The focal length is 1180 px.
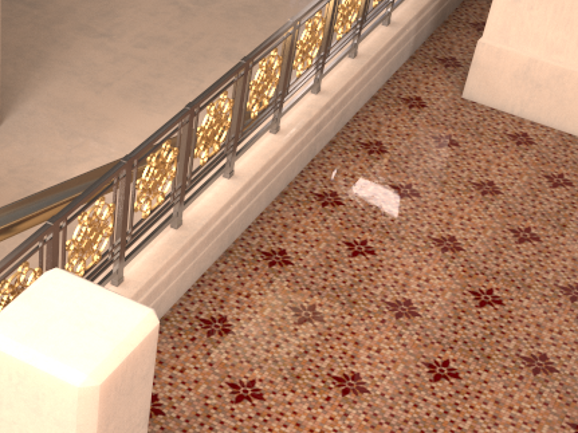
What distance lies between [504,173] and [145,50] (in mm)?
7523

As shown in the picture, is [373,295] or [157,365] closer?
[157,365]

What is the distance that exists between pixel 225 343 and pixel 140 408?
1074 millimetres

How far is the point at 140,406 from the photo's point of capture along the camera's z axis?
3.43 metres

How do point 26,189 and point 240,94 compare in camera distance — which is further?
point 26,189

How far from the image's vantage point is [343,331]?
4661 mm

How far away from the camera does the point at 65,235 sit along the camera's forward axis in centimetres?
374

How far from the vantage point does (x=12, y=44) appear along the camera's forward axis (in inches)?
489

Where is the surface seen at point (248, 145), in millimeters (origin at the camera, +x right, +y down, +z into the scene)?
(-173, -296, 5050)

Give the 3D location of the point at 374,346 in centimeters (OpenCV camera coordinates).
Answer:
(33, 50, 462)

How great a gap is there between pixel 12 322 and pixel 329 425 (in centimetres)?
144

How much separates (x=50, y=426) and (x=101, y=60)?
9.55m

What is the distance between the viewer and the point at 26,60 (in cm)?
1218

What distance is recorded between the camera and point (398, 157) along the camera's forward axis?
5.79 metres

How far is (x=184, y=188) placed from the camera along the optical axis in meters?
4.54

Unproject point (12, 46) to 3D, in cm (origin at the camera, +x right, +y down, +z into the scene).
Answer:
(-289, -178, 1239)

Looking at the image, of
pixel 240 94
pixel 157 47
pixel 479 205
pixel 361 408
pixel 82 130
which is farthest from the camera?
pixel 157 47

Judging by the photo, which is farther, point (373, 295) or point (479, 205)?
point (479, 205)

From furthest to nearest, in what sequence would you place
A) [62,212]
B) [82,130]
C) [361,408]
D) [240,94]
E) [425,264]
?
[82,130], [425,264], [240,94], [361,408], [62,212]

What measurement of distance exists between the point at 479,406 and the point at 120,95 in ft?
26.4

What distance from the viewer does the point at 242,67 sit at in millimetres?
4646

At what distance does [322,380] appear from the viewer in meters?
4.41

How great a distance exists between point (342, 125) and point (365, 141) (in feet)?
0.49
